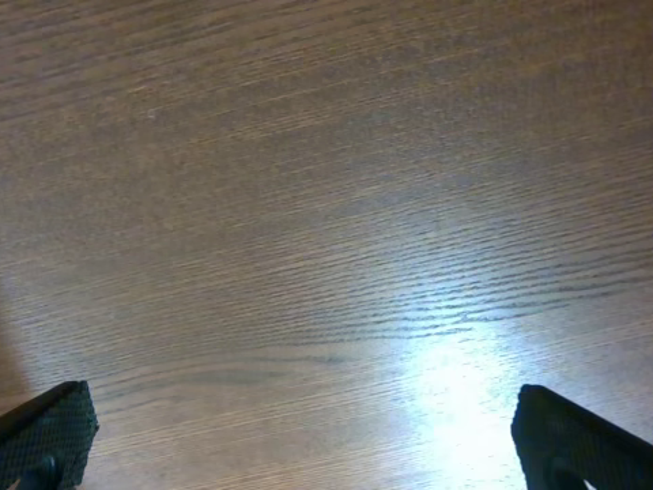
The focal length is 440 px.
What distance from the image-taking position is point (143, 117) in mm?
203

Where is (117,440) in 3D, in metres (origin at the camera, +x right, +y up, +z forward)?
(-0.128, -0.120, 0.261)

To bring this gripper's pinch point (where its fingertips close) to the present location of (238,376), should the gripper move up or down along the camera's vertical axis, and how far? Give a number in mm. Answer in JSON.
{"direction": "down", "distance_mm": 42}

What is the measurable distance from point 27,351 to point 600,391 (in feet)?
1.124

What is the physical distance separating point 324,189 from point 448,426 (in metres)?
0.172

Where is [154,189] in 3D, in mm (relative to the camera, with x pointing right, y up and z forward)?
(-86, 27, 214)

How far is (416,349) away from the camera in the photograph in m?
0.260

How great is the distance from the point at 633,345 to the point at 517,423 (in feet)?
0.753

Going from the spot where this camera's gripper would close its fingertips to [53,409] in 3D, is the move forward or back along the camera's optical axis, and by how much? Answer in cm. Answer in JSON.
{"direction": "back", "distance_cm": 1.7}

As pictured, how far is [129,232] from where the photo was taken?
0.722 ft

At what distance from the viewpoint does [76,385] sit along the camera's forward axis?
0.286 ft

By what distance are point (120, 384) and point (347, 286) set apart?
14.4 cm

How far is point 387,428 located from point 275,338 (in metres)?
0.095

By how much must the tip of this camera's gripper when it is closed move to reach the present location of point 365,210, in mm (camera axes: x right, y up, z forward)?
(26, 52, 135)

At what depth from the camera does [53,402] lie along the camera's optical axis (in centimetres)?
7.8

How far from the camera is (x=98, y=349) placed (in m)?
0.240

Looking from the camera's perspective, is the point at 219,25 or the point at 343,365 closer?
the point at 219,25

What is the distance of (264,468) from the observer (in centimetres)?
27.9

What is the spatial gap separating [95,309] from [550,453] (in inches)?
8.80

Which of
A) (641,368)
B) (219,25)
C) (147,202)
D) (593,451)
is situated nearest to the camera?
(593,451)

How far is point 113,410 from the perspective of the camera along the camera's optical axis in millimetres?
254

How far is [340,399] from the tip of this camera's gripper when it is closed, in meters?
0.182

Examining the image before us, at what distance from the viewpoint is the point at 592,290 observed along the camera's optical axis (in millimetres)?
259

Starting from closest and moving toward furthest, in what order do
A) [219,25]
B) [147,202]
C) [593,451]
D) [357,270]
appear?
[593,451] < [219,25] < [147,202] < [357,270]

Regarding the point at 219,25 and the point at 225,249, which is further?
the point at 225,249

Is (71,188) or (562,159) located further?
(562,159)

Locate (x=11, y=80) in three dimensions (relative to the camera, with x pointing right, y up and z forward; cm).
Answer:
(-14.4, 7.5, 19.1)
